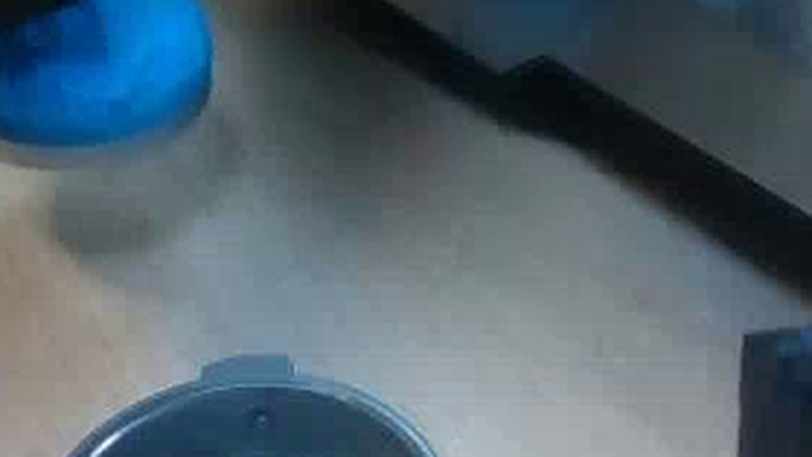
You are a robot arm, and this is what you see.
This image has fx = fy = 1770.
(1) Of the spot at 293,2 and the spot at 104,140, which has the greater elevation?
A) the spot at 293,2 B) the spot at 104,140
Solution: B) the spot at 104,140
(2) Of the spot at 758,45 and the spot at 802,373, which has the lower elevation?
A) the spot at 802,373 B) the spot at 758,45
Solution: B) the spot at 758,45
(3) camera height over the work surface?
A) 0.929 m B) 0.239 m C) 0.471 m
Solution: B) 0.239 m
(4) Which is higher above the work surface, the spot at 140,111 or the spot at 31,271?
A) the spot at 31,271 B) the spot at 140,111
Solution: B) the spot at 140,111
